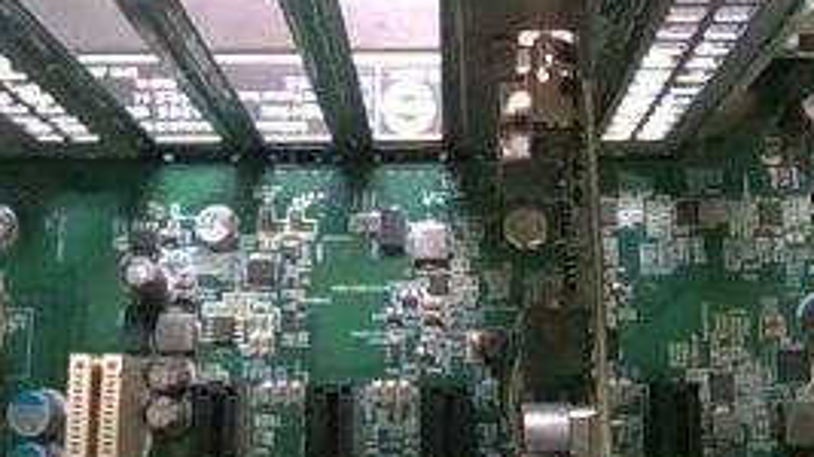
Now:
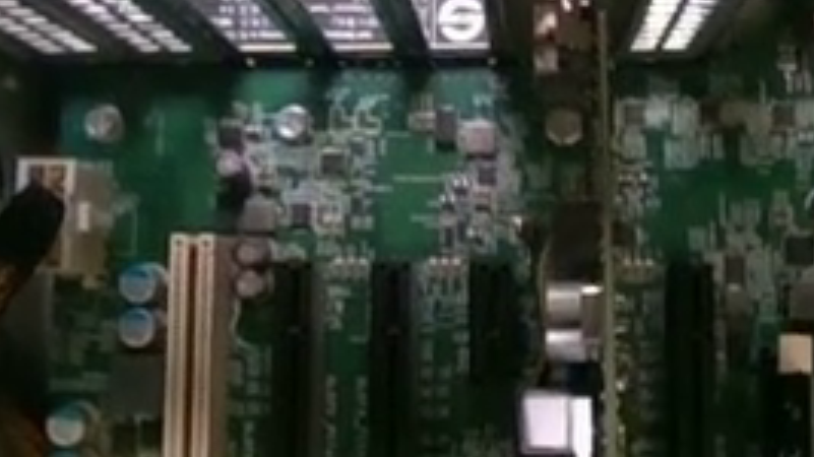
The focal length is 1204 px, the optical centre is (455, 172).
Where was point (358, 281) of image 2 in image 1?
[290, 408]
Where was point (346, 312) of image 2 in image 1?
[275, 444]
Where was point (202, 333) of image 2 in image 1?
out of view
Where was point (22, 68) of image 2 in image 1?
out of view
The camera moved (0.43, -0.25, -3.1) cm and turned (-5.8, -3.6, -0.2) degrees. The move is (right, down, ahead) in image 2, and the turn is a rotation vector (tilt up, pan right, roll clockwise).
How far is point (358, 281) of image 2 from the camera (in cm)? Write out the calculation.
In image 1: (290, 408)
Lens distortion: small
Corrected for the turn = (290, 408) rotated by (5.8, 3.6, 0.2) degrees = (368, 282)
Shift in x = 368 - 358 = 10 px
Pixels from centre = 368 - 455 = -87 px
Depth = (focal length * move right - pixels from centre * move ahead) / shift = (1204 * 0.43 - (-87) * (-3.1)) / 10 = (517.72 - 269.7) / 10 = 248.02 / 10 = 24.8 cm
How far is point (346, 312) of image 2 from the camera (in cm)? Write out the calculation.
In image 1: (275, 444)
Lens distortion: small
Corrected for the turn = (275, 444) rotated by (5.8, 3.6, 0.2) degrees = (354, 316)
Shift in x = 354 - 346 = 8 px, too small to triangulate
Estimated depth ≈ 25.5 cm
